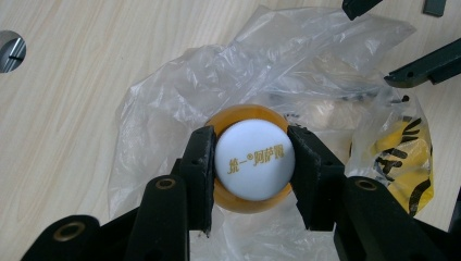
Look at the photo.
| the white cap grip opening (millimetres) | 30 |
